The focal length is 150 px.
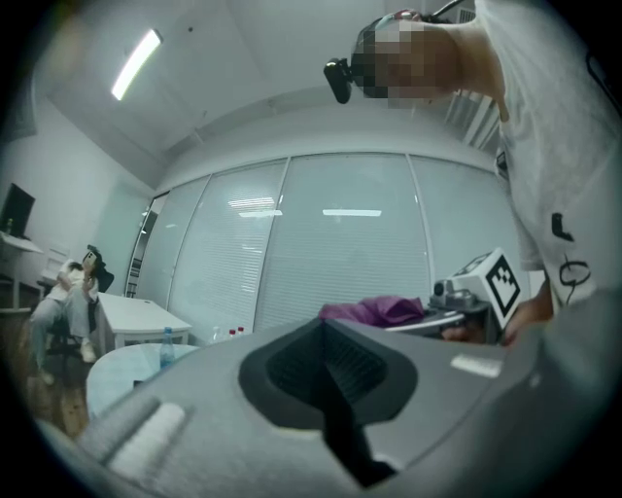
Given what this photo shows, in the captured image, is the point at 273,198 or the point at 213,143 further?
the point at 213,143

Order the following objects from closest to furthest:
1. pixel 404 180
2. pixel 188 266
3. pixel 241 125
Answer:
1. pixel 404 180
2. pixel 188 266
3. pixel 241 125

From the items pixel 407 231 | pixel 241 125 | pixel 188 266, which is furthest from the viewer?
pixel 241 125

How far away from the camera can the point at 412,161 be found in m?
1.08

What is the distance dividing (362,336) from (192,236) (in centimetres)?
181.9

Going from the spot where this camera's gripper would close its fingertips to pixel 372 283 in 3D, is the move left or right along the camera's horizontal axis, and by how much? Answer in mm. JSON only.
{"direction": "right", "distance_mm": 342}

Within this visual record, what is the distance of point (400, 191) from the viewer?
1013mm

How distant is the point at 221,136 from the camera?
6.358ft

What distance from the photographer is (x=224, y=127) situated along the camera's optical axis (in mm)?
1905

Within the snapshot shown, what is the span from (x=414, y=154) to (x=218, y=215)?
6.555 feet

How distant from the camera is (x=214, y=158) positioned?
170.6 cm

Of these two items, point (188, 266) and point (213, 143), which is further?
point (213, 143)

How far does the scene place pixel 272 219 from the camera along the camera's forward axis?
114.1 centimetres

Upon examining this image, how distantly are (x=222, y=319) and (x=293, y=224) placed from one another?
932 millimetres

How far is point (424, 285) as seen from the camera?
785 millimetres

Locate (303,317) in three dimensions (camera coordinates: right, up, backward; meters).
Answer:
(-0.077, -0.443, -0.862)

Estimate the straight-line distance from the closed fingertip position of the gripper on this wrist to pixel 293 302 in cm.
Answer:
86.5

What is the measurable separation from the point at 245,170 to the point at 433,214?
1864 mm

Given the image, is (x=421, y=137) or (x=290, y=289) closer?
(x=290, y=289)

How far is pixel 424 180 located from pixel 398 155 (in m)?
0.35

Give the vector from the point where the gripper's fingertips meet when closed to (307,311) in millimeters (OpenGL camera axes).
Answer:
(-60, -353, -761)

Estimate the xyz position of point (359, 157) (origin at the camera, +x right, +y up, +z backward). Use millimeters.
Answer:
(398, 831, -1199)

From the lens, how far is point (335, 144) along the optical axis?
1.28 m

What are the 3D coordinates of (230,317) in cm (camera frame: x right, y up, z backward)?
(-63.5, -52.8, -94.1)

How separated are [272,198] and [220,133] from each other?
2309 mm

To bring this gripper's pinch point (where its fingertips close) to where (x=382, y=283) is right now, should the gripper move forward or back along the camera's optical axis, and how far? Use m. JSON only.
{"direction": "forward", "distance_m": 0.735}

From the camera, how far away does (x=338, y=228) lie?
1010mm
